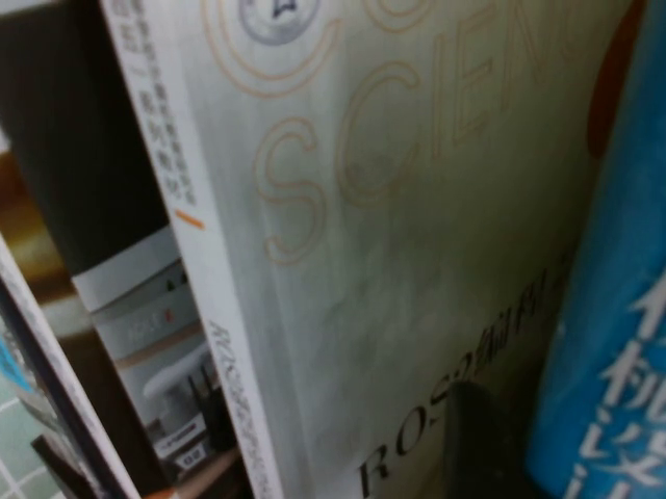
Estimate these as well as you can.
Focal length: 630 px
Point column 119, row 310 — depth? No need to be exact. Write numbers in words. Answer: Fourteen centimetres.
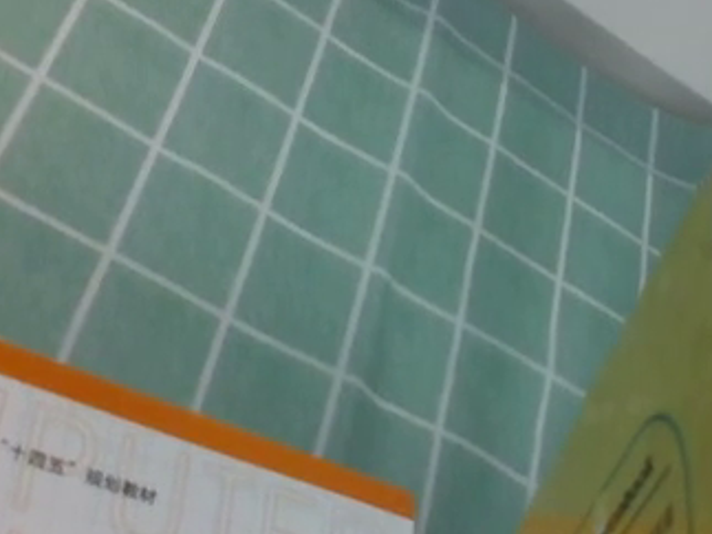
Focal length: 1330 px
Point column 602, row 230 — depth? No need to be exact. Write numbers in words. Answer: Fifty-three centimetres.
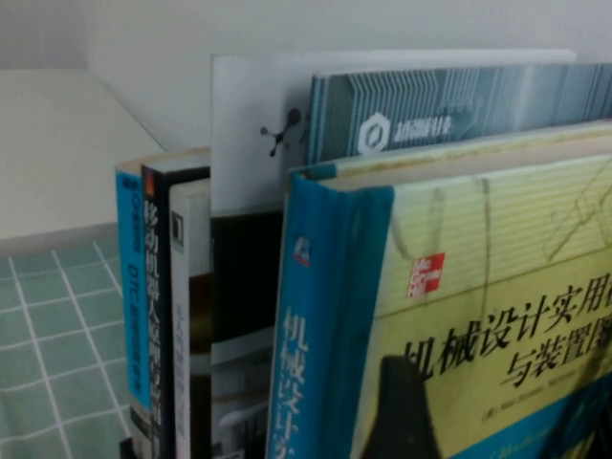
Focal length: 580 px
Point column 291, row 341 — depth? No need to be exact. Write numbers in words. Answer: Sixteen centimetres.
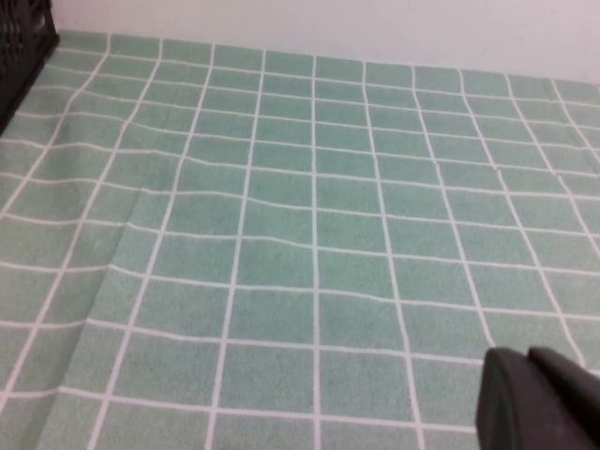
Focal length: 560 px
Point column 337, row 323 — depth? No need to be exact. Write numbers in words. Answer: Thirty-one centimetres.
